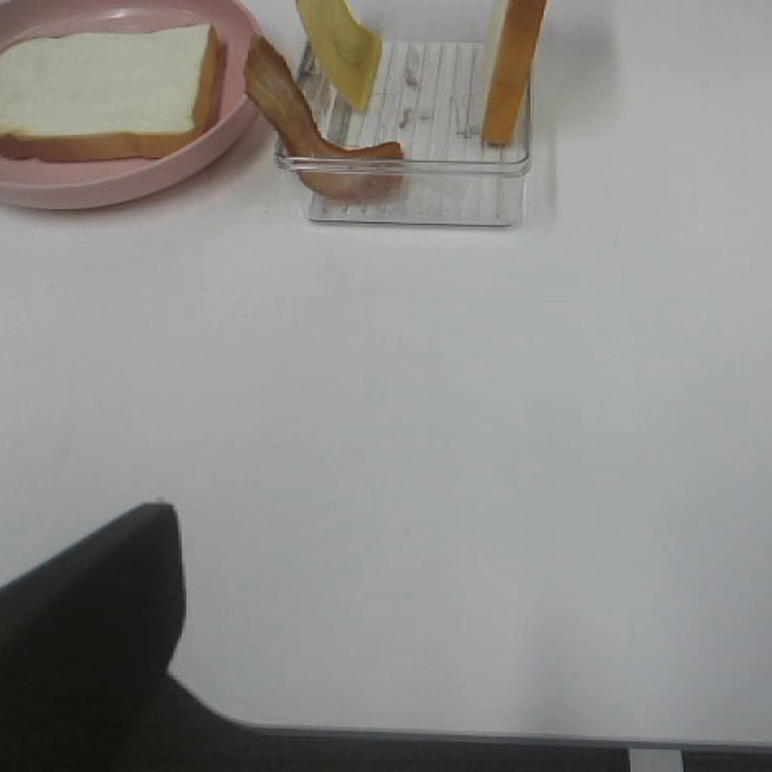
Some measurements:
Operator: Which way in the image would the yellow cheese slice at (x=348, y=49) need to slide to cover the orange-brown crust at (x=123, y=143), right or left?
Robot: Left.
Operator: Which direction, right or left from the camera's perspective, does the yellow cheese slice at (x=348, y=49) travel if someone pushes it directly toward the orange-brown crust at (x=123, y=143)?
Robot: Left.
